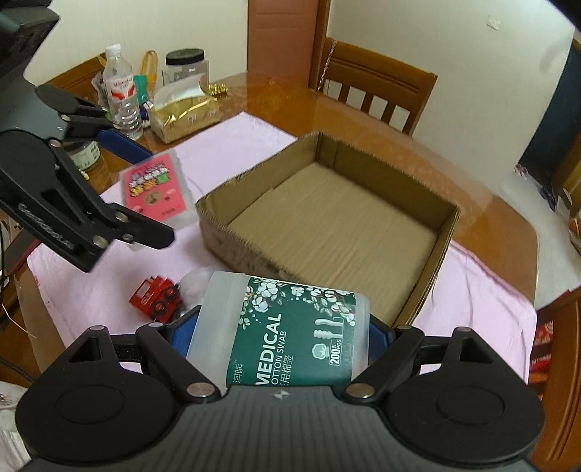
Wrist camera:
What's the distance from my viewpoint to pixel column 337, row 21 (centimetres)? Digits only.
153.4
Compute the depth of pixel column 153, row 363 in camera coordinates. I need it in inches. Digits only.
2.7
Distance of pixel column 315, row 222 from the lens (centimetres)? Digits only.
36.1
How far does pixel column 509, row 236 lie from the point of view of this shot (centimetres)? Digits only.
40.1
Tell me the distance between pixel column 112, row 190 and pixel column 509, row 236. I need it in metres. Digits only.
0.761
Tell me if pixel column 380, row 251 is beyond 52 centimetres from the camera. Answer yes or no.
no
